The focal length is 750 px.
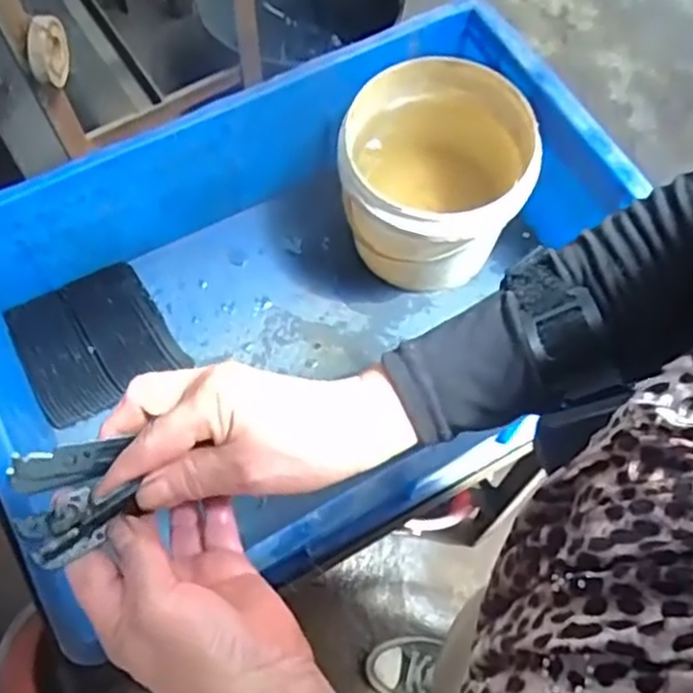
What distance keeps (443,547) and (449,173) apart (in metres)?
0.728

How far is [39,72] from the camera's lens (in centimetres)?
98.9

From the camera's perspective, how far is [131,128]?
129.6 cm

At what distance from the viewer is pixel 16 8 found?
3.028 ft

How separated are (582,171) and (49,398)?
491mm

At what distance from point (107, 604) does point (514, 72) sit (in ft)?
1.756

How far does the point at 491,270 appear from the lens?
0.725m

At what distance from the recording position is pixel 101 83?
153.1 cm

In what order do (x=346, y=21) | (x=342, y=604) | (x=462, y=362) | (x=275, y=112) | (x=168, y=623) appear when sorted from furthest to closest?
(x=346, y=21), (x=342, y=604), (x=275, y=112), (x=462, y=362), (x=168, y=623)

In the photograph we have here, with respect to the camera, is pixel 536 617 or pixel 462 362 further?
pixel 462 362

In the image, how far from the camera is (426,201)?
695 mm

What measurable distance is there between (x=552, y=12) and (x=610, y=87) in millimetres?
234

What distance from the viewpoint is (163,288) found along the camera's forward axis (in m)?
0.700

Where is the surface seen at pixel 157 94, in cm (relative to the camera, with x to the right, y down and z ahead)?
(-32.3, -43.1, 127.5)

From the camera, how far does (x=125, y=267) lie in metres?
0.697

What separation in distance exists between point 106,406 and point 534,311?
42.1 cm

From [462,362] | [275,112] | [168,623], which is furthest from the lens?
[275,112]

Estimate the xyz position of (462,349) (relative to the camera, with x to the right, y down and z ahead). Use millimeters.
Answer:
(55, 2, 360)

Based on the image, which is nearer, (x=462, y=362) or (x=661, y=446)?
(x=661, y=446)

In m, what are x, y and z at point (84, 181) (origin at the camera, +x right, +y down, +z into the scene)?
(-0.207, -0.131, 0.588)

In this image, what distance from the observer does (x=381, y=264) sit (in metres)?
0.677

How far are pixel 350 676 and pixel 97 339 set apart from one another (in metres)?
0.756

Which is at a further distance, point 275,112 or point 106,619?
point 275,112
